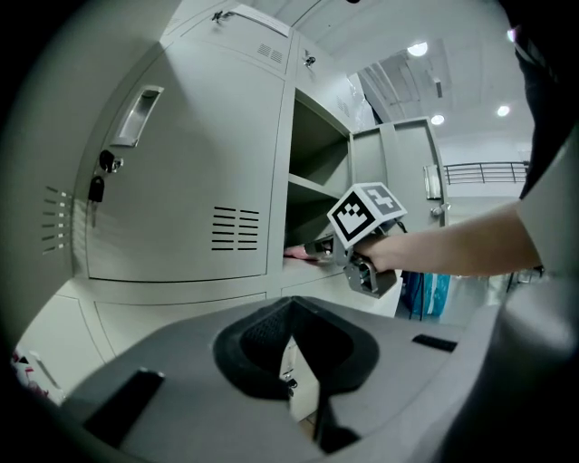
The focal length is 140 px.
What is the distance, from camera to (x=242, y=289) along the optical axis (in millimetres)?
193

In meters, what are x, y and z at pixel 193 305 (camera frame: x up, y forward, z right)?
(-0.101, 0.150, -0.131)

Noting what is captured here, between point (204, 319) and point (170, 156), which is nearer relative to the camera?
point (204, 319)

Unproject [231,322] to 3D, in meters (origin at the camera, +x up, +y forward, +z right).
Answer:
(-0.052, 0.066, -0.033)

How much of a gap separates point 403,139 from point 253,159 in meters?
0.42

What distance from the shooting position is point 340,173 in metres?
0.46

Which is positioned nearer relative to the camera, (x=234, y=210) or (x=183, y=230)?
(x=183, y=230)

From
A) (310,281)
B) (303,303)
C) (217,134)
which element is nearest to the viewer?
(303,303)

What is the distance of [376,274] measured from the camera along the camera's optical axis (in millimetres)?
191

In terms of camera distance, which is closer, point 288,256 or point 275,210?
point 275,210

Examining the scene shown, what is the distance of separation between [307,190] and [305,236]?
27.4cm

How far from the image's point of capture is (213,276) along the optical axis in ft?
0.55

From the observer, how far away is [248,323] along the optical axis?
0.07 metres

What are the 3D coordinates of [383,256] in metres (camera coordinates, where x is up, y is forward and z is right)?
(-0.037, 0.174, 0.137)

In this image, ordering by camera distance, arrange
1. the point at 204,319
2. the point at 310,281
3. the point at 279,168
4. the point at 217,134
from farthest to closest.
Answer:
the point at 310,281 > the point at 279,168 > the point at 217,134 > the point at 204,319

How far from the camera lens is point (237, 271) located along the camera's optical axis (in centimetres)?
18.9

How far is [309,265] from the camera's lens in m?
0.30

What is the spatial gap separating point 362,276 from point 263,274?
160mm

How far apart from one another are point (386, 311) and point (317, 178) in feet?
2.28

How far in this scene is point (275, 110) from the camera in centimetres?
20.9

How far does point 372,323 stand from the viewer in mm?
60

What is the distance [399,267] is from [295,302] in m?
0.16

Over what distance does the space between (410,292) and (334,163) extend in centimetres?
155.2
